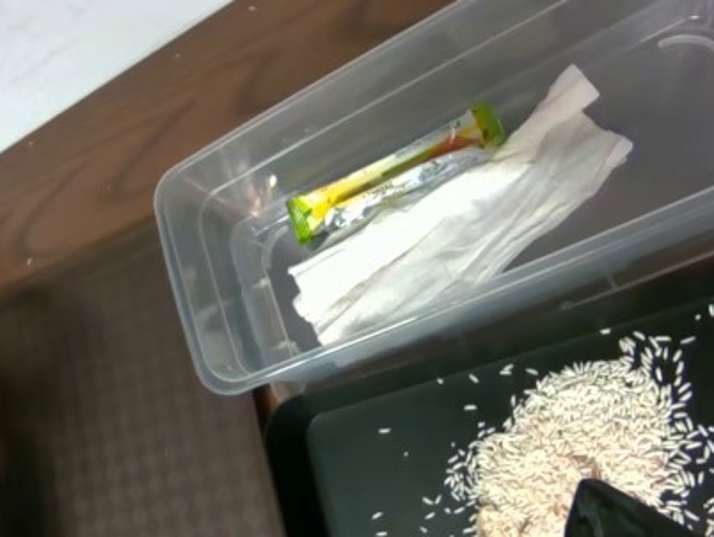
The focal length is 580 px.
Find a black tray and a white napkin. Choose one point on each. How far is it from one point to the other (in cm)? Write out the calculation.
Black tray: at (345, 477), depth ≈ 35.5 cm
White napkin: at (436, 246), depth ≈ 34.1 cm
Difference in the image plane ≈ 15.0 cm
Depth difference = 35.5 - 34.1 = 1.4 cm
Total distance = √(difference in the image plane² + depth difference²) = √(15.0² + 1.4²) = 15.1 cm
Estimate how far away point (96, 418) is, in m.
0.438
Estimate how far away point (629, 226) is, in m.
0.251
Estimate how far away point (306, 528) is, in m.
0.354
